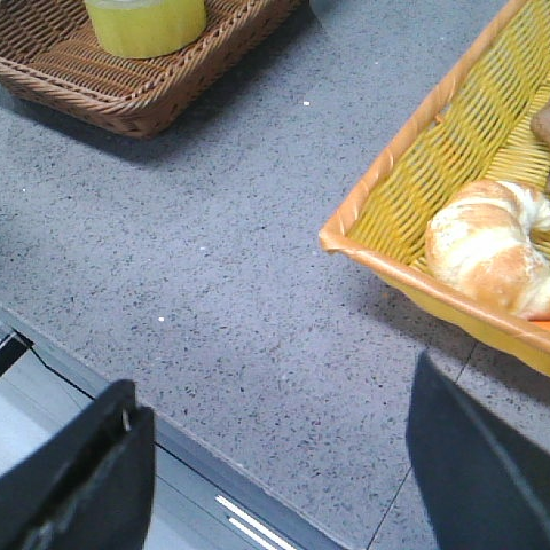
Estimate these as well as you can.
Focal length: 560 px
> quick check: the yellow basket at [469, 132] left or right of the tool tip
right
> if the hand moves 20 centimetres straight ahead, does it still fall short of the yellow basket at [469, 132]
yep
